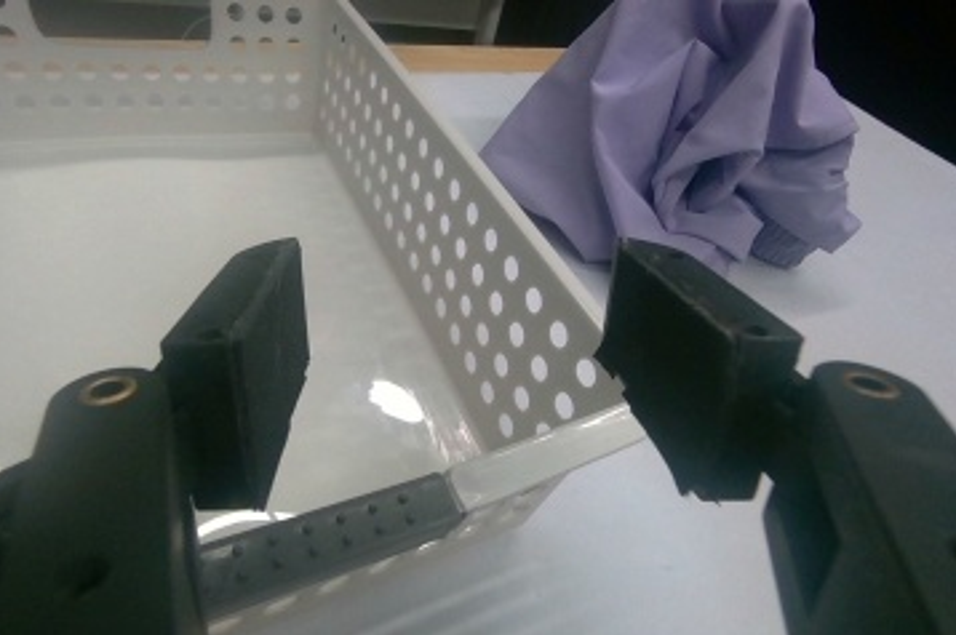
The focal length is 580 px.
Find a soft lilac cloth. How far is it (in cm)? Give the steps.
Position in the image: (674, 142)
Edge pixels: (495, 134), (853, 134)
Apparent size = 853 - 495 = 358 px
True size ≈ 18.9 cm
Depth = focal length * true size / apparent size = 580 * 18.9 / 358 = 30.6 cm
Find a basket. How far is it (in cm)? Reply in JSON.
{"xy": [84, 164], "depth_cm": 29.5}
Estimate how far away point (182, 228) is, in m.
0.28
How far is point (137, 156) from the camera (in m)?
0.31
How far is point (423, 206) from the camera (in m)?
0.24
